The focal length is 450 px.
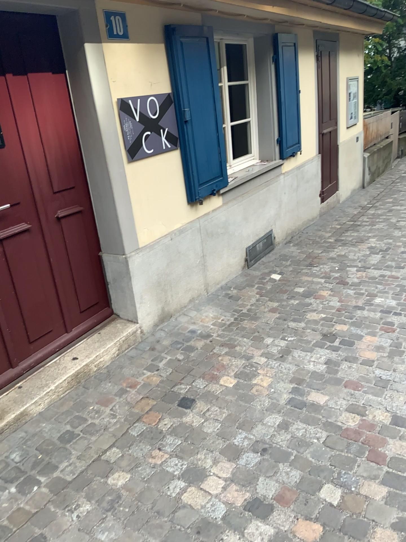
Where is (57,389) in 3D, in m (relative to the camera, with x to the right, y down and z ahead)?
(-0.83, 0.71, 2.58)

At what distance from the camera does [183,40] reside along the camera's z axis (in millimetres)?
3297

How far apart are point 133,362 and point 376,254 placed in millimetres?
3127

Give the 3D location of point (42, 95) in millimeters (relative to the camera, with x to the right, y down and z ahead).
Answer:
(-909, -965, 2568)

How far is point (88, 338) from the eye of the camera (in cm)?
300

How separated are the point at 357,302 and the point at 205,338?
53.2 inches

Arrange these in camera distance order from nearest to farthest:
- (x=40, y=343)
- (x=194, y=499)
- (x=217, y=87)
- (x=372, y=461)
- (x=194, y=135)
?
(x=194, y=499) → (x=372, y=461) → (x=40, y=343) → (x=194, y=135) → (x=217, y=87)

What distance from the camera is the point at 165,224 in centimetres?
340

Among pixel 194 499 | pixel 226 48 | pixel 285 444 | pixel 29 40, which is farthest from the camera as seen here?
pixel 226 48

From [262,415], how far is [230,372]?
1.52 feet

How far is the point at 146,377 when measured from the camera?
9.11 feet

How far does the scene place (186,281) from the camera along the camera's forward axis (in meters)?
3.67

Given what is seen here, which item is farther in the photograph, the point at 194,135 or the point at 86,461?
the point at 194,135

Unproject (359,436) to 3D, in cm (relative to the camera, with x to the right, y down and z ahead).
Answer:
(75, 82, 215)

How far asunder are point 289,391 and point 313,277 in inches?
77.0

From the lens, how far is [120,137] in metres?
2.89

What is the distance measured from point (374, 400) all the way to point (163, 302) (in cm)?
166

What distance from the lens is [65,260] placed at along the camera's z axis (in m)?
2.87

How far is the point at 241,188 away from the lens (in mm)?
4438

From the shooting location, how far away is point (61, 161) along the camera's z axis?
9.05ft

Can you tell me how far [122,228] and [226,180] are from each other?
150 cm

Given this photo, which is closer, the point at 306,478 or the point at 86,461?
the point at 306,478

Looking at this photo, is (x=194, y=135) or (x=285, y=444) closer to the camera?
(x=285, y=444)
